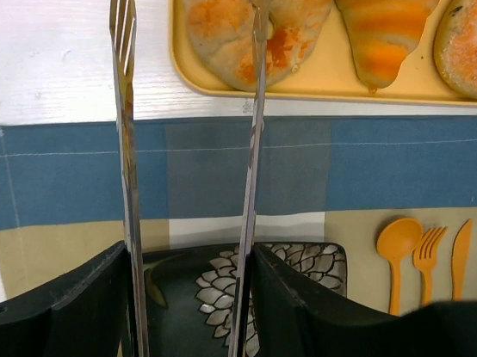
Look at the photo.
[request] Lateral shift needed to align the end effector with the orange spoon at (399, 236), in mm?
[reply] Right: 179 mm.
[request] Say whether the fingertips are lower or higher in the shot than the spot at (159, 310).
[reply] Higher.
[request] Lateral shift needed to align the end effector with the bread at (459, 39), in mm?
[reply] Right: 194 mm.
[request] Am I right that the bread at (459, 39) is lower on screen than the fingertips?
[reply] No.
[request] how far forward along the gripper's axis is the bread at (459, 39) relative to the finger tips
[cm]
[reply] 17.5 cm.
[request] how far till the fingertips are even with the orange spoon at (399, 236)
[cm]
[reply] 8.9 cm.
